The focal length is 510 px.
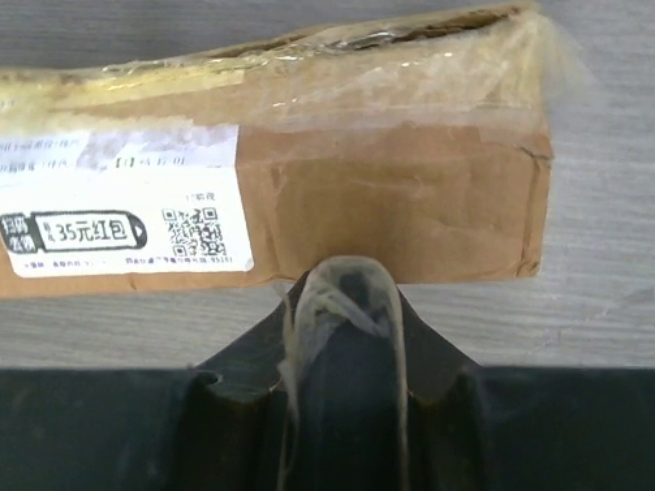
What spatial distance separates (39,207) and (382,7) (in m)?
0.142

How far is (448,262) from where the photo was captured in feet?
0.499

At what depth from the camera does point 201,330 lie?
0.796ft

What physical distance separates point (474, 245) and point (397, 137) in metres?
0.039

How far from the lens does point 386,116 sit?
0.143 metres

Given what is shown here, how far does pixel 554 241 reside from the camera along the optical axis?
0.681ft

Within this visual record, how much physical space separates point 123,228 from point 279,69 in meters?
0.065

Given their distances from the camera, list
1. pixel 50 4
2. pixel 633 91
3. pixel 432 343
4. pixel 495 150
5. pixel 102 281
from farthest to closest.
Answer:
pixel 50 4 > pixel 633 91 > pixel 102 281 > pixel 495 150 > pixel 432 343

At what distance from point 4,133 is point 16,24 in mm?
101

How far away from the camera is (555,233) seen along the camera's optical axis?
0.207m

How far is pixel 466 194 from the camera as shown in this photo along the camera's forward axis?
5.64 inches

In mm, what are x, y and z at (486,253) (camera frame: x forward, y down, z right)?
(149, 2, 47)

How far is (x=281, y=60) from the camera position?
15.0 centimetres

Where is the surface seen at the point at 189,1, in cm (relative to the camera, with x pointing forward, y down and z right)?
(21.0, -10.1, -5.7)

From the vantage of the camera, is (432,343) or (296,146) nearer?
(432,343)

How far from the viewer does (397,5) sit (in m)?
0.197

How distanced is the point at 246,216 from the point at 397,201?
4.4 centimetres

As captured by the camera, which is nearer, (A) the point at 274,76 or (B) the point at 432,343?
(B) the point at 432,343

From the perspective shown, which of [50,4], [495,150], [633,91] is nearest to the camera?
[495,150]

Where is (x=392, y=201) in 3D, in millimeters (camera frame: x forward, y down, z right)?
(146, -13, 19)

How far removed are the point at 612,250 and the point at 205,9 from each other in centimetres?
19.6

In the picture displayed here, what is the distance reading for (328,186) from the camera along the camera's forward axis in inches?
5.75
